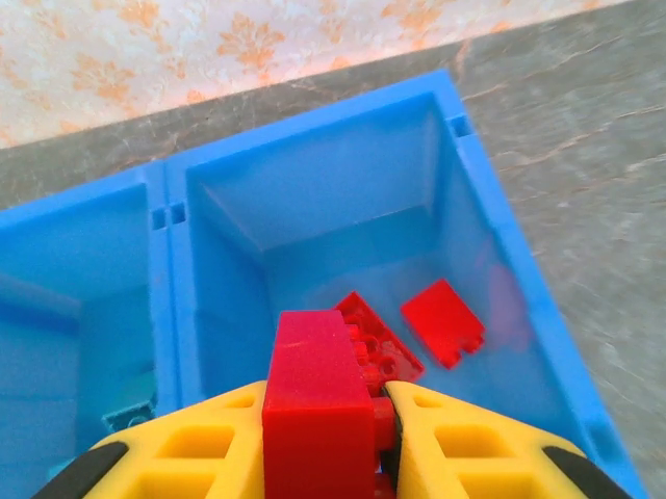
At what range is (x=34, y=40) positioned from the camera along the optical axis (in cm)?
33.0

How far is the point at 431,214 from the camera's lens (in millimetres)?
286

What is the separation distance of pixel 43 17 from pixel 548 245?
16.13 inches

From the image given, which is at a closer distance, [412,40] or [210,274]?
[210,274]

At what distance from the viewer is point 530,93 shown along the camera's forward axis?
0.32 metres

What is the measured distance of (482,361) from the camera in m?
0.24

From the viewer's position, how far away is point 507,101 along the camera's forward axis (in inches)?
12.58

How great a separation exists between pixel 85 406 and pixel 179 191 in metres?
0.19

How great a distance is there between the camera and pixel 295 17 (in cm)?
32.9

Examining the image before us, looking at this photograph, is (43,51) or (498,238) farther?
(43,51)

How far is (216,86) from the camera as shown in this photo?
38.5cm

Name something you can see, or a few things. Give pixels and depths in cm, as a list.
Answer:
- red lego (318, 406): 6.5 cm
- teal lego (129, 415): 24.8 cm

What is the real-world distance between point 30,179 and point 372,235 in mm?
340

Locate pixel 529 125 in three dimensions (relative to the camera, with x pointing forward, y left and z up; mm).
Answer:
(308, -152, 95)

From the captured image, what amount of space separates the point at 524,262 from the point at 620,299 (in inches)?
5.53

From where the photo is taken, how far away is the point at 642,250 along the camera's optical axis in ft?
0.85

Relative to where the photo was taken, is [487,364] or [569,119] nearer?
[487,364]

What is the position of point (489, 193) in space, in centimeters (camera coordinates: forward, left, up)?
(17.4, -6.9, 2.4)
